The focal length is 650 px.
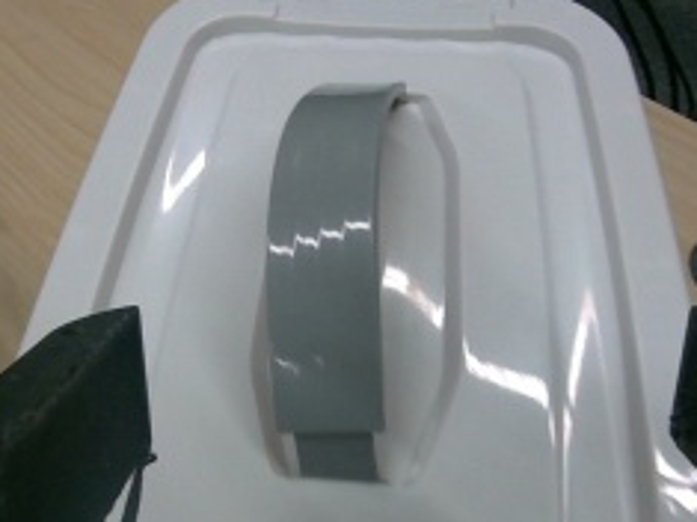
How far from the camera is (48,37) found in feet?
1.417

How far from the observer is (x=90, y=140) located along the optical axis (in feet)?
1.240

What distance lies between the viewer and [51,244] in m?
0.338

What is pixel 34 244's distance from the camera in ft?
1.112

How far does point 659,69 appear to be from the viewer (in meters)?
1.380

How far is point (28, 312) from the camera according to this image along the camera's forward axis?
0.317 metres

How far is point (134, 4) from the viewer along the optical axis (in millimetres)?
450

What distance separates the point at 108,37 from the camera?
43.0cm

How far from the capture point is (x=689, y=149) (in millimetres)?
375
